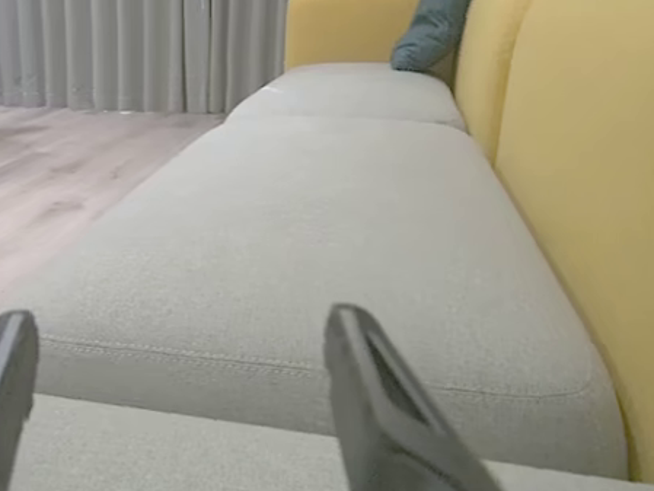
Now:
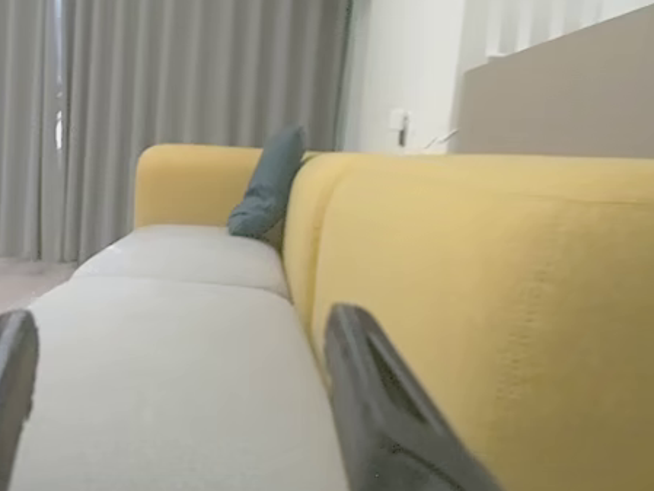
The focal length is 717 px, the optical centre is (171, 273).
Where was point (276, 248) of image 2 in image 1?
[447, 81]
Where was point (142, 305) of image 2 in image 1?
[309, 140]
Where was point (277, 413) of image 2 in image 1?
[478, 244]
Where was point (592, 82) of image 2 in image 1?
out of view
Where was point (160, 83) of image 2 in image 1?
out of view
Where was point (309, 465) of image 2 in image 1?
[523, 298]
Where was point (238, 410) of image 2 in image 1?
[433, 241]
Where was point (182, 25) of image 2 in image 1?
out of view
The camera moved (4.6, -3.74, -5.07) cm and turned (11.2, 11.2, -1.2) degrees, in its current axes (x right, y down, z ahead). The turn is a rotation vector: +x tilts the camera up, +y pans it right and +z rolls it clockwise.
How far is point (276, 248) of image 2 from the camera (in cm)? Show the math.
Match in image 1: (447, 81)
Lens distortion: small
Without the rotation = (447, 81) rotated by (-11.2, -11.2, 1.2) degrees = (292, 236)
Disparity in x = 292 - 276 = 16 px
Pixels from centre = 292 - 171 = 121 px
Depth = (focal length × move right - pixels from centre × move ahead) / disparity = (717 × 4.6 - 121 × (-5.07)) / 16 = (3298.2 - (-613.47)) / 16 = 3911.67 / 16 = 244.5 cm
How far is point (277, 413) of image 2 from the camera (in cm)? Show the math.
Match in image 1: (478, 244)
Lens distortion: small
Without the rotation = (478, 244) rotated by (-11.2, -11.2, 1.2) degrees = (324, 388)
Disparity in x = 324 - 277 = 47 px
Pixels from centre = 324 - 171 = 153 px
Depth = (focal length × move right - pixels from centre × move ahead) / disparity = (717 × 4.6 - 153 × (-5.07)) / 47 = (3298.2 - (-775.71)) / 47 = 4073.91 / 47 = 86.7 cm
